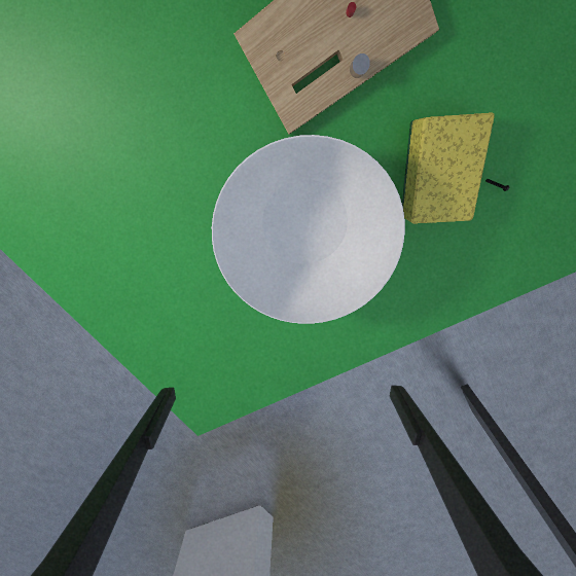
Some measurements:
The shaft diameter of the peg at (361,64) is 1.6 centimeters.
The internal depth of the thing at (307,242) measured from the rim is 7.9 centimeters.
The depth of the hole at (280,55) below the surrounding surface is 0.3 centimeters.
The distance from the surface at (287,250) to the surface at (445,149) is 20.7 centimeters.
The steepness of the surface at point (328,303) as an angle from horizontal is 73°.
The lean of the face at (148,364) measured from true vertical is 90°.
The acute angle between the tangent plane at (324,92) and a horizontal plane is 0°.
